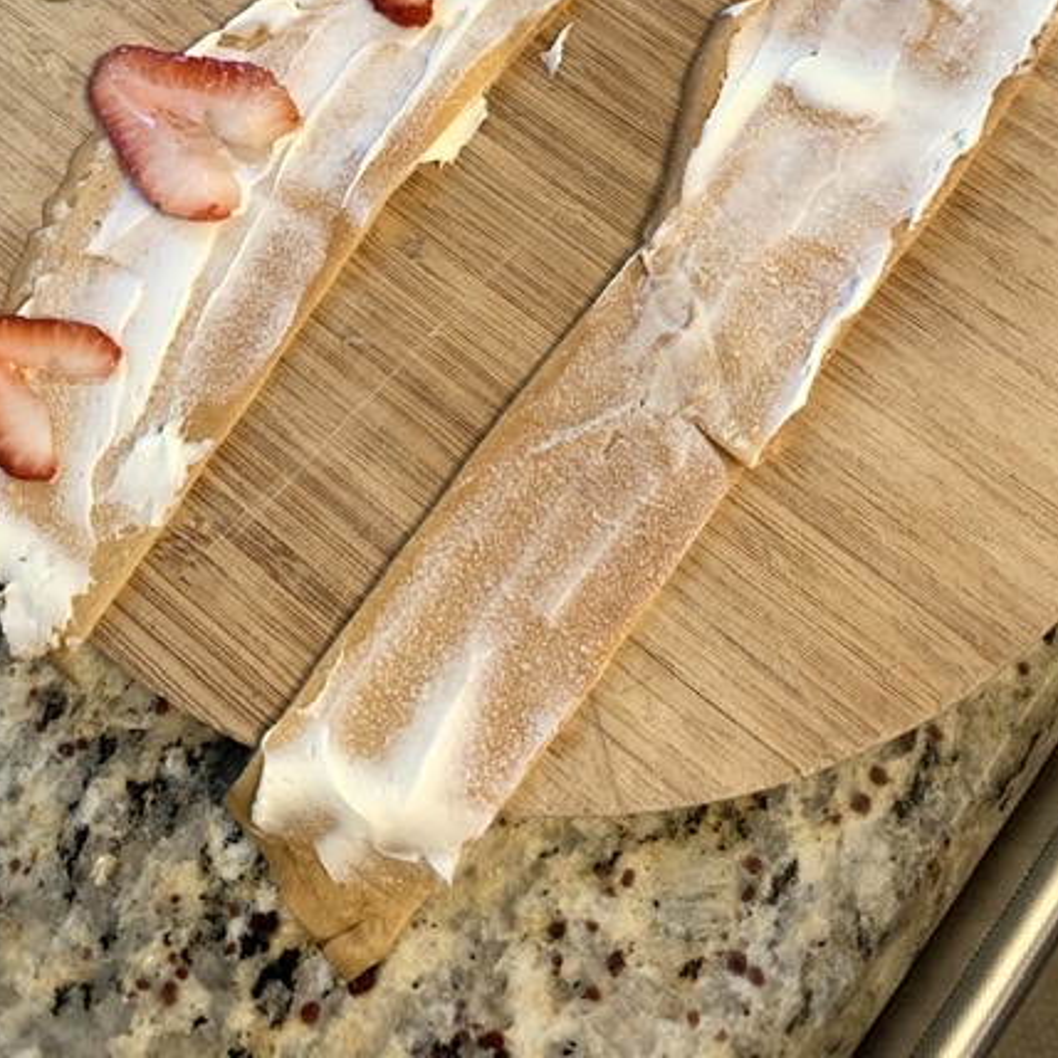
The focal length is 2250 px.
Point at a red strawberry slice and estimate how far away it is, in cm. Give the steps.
Location: (189, 124)
Opposite edges: (92, 90), (268, 149)
Apparent size = sqrt((268 - 92)^2 + (149 - 90)^2) = 186 px
Real size: about 3.9 cm
Depth = focal length * real size / apparent size = 2250 * 3.9 / 186 = 47.2 cm
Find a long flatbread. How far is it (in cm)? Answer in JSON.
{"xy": [337, 149], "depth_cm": 47.3}
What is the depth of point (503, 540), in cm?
43.4
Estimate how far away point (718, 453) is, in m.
0.442
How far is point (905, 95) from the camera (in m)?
0.473
